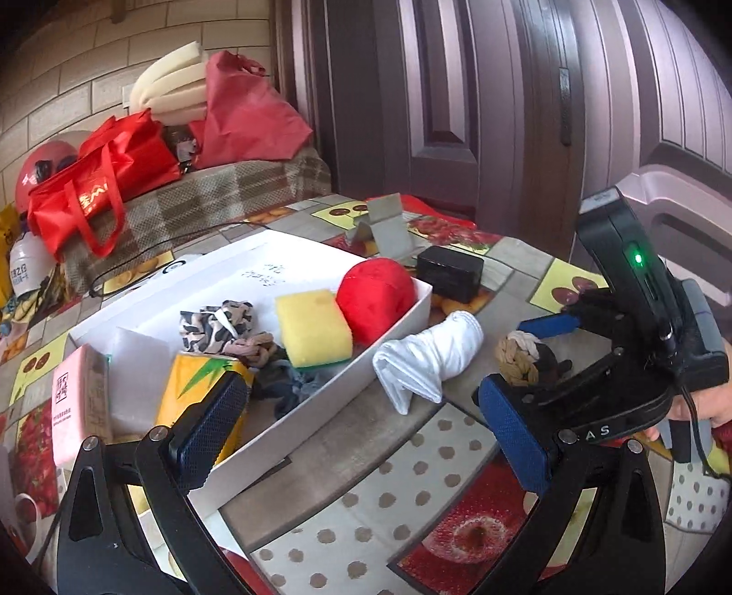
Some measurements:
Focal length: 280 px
Out of the point at (232, 112) and the point at (495, 370), which one is the farther away? Answer: The point at (232, 112), by depth.
Distance between the point at (149, 284) and the point at (495, 370) please
[m] Answer: My estimate is 0.354 m.
What's the depth of the point at (457, 199) in this frame, in m? Answer: That's 0.679 m.
Depth check: which is nearer the camera, the point at (535, 170) or the point at (228, 408)? Answer: the point at (228, 408)
The point at (535, 170) and the point at (457, 199): distance, in m? Answer: approx 0.303 m
How far from the camera would you say the point at (149, 284) is, in m? Answer: I'd say 0.251 m.
